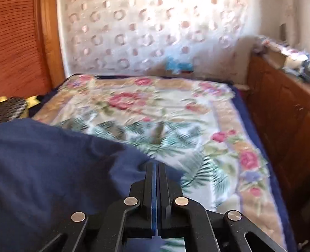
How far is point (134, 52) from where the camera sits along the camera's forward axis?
6.245 ft

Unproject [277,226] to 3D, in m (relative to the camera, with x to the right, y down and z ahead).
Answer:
(0.442, 0.363, 0.412)

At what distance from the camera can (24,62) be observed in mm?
874

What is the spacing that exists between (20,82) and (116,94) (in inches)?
28.62

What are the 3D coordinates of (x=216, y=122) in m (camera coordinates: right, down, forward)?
(0.351, -0.018, 0.923)

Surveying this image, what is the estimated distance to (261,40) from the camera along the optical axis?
137.8cm

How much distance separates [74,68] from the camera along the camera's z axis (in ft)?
6.850

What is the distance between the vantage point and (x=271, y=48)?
1.196m

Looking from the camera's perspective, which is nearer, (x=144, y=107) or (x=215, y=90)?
(x=144, y=107)

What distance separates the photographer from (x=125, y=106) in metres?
1.051

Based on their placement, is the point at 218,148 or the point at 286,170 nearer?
the point at 218,148

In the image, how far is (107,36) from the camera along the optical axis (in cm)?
179.9

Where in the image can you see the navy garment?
(32, 171)

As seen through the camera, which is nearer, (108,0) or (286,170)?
(286,170)

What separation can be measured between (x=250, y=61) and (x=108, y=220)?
2.149 meters

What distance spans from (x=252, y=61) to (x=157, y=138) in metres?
1.615

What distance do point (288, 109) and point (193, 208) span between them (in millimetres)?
1430

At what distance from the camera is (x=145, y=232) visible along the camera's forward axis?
6.4 cm
